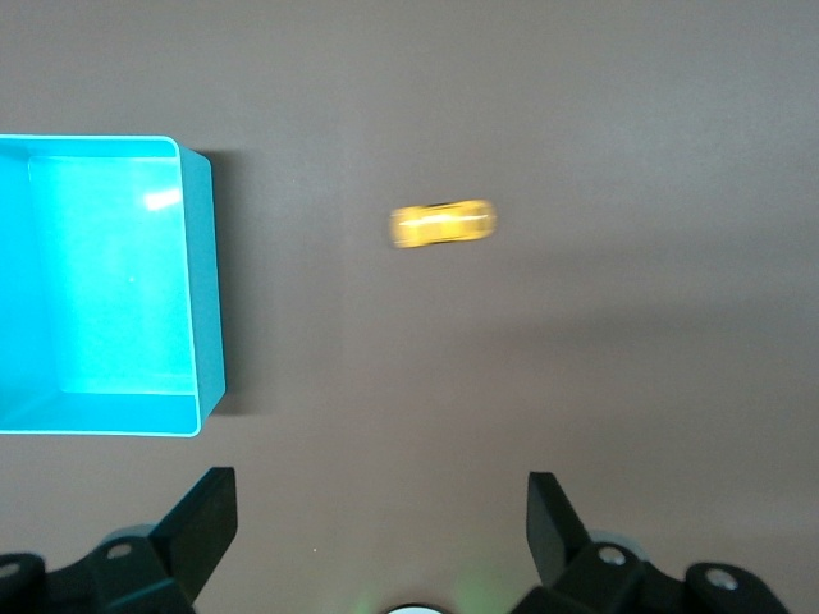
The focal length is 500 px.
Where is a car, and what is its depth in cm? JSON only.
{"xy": [443, 225], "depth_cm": 59.6}
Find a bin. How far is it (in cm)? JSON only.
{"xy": [204, 283], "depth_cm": 56.5}
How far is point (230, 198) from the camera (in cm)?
59.6
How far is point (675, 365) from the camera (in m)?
0.631
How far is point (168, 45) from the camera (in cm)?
56.3
